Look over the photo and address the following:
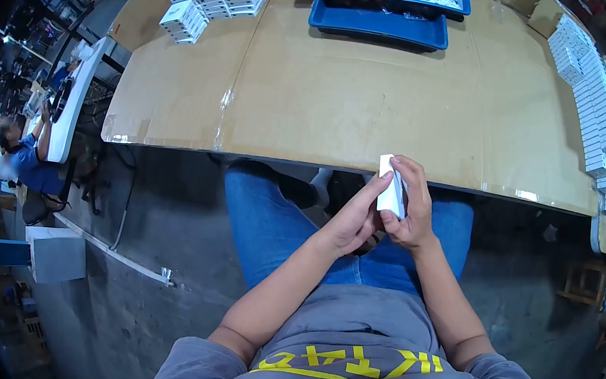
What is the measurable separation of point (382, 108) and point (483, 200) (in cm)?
93.8

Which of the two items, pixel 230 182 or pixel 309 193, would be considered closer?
pixel 230 182

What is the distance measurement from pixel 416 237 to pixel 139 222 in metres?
1.691

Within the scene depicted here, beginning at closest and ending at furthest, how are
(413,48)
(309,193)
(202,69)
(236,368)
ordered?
(236,368) < (413,48) < (202,69) < (309,193)

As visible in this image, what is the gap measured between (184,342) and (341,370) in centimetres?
22.2

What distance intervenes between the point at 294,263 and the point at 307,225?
0.205 m

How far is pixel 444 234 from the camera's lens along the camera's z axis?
1.485ft

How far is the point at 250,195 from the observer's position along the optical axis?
576mm

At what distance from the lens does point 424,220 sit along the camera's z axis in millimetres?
320

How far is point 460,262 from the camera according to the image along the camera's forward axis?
0.453 metres

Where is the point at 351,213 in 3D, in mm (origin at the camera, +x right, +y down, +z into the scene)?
(65, 32, 315)

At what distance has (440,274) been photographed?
343 mm

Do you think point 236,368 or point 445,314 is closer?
point 236,368

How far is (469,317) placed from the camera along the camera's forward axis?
0.309m

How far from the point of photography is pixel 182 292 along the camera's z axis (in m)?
1.286

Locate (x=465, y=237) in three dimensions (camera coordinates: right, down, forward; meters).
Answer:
(0.390, 0.116, 0.471)

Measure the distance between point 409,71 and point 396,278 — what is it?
467 millimetres

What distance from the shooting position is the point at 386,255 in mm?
490

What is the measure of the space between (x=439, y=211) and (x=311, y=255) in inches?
13.18

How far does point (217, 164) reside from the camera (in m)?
1.223

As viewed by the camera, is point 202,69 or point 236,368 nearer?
point 236,368

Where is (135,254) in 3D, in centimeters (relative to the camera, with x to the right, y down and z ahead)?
(-124.2, 46.0, 139.1)

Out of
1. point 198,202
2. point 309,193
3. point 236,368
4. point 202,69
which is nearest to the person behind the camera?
point 236,368
